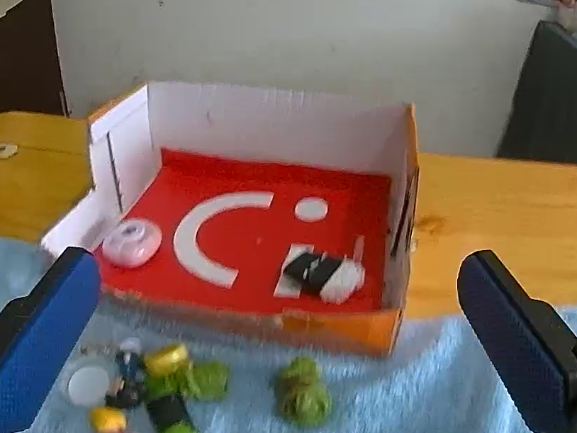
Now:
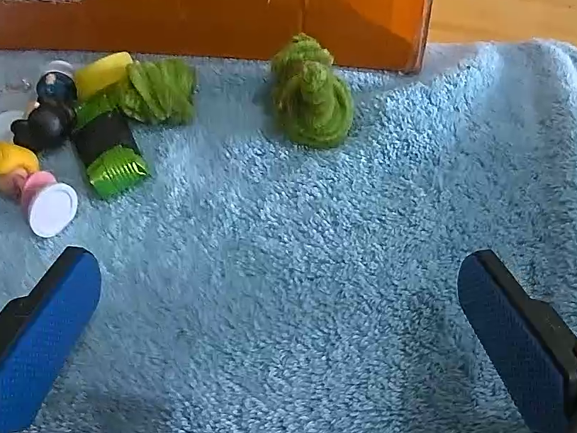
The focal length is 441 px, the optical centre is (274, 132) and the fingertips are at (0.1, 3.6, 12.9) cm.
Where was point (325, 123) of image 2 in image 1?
[311, 419]
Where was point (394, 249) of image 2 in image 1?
out of view
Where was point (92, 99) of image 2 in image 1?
[158, 379]
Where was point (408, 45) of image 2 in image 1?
[380, 349]
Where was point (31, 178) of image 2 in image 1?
out of view
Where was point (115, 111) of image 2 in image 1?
[175, 394]
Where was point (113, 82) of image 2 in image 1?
[173, 371]
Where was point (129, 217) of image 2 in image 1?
out of view
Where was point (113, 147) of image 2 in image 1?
[177, 423]
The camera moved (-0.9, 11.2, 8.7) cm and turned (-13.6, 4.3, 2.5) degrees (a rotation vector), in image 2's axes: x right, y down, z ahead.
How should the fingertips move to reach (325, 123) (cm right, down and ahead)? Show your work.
In image 1: (311, 419)
Lens distortion: too large to triangulate
Estimated depth ~ 15.7 cm
Right of the camera = (x - centre x) * depth / focal length = (325 - 274) * 15.7 / 441 = 1.8 cm
Down from the camera = (y - centre y) * depth / focal length = (123 - 132) * 15.7 / 441 = -0.3 cm
Offset = (right, down, depth) - fingertips = (1.8, -0.3, 15.7) - (0.1, 3.6, 12.9) = (1.7, -3.9, 2.8) cm
Between the fingers? no
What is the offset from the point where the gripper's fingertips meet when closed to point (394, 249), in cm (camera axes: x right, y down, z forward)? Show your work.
In image 1: out of view, so can't triangulate
Estimated depth ~ 13.0 cm
Right of the camera ~ 3.7 cm
Down from the camera ~ 3.6 cm
Offset = (right, down, depth) - fingertips = (3.7, 3.6, 13.0) - (0.1, 3.6, 12.9) = (3.6, 0.0, 0.1) cm
Between the fingers? maybe
